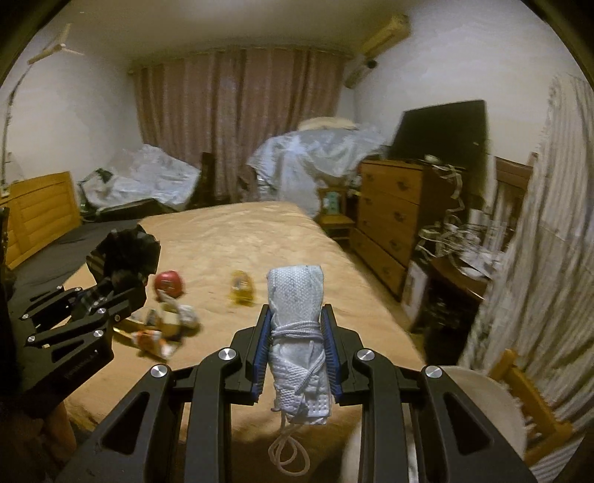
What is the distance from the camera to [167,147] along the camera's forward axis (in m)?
2.21

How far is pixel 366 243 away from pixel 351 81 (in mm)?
2172

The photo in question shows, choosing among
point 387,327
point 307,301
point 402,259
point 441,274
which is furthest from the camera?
point 402,259

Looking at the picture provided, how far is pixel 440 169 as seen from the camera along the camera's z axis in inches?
37.61

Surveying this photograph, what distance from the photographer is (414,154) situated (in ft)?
4.35

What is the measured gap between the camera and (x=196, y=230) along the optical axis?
103.5 cm

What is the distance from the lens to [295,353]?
10.2cm

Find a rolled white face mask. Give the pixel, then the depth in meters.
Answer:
(299, 327), 0.109 meters

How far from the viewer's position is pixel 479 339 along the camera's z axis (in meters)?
0.54

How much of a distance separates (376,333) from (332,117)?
2503mm

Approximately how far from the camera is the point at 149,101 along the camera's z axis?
189.0 cm

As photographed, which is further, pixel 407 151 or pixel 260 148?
pixel 260 148

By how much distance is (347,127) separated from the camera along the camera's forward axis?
210.7cm

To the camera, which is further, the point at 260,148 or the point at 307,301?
the point at 260,148

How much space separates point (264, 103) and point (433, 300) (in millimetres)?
2578

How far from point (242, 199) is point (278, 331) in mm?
2653

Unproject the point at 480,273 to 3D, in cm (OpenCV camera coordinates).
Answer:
(76.8, 9.1, 71.4)

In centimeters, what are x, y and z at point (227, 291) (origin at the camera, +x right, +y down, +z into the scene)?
(-17.2, 9.8, 53.9)
